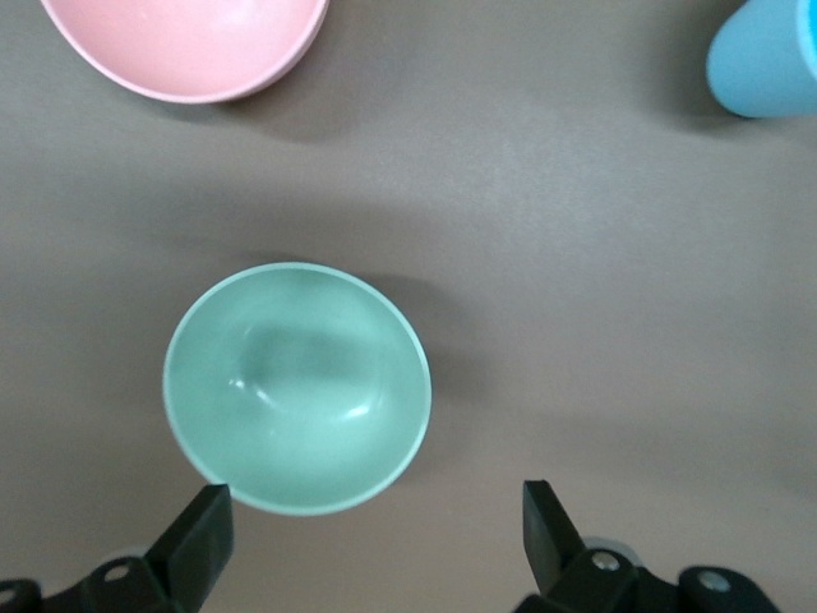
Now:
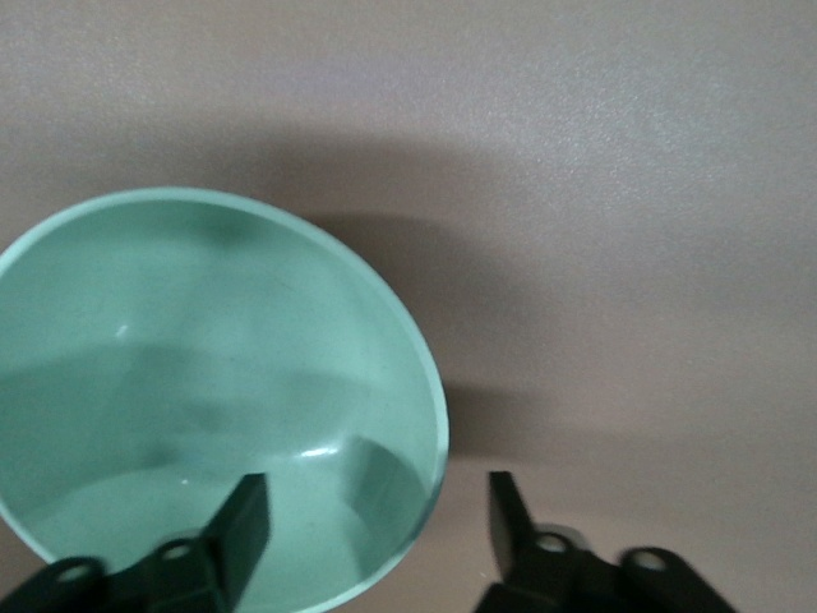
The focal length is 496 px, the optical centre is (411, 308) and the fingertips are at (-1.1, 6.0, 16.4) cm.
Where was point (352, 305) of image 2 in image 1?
[372, 314]
